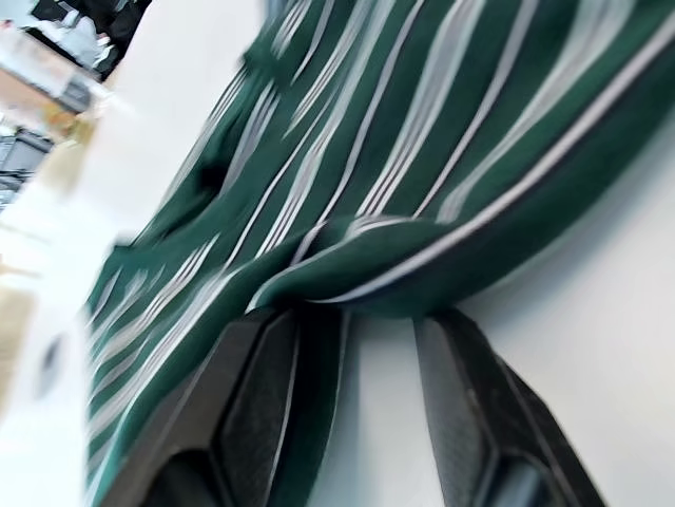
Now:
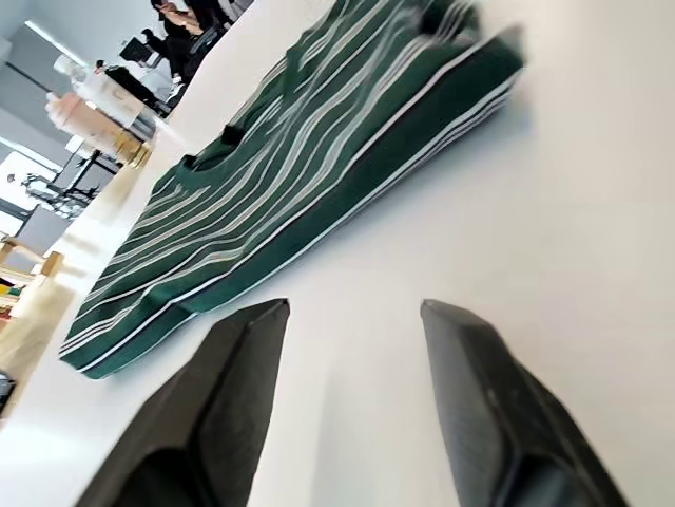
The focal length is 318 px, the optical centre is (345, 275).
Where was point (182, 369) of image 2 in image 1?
on the gripper
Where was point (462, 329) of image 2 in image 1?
on the gripper
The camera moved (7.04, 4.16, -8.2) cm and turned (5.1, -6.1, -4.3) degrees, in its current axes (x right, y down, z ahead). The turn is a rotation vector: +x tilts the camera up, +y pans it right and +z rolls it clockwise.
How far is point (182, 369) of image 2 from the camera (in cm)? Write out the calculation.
In image 1: it moves with the camera, so can't triangulate
Depth by eye ≈ 6.2 cm
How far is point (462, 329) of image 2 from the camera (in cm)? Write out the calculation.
In image 1: it moves with the camera, so can't triangulate
Depth by eye ≈ 7.2 cm
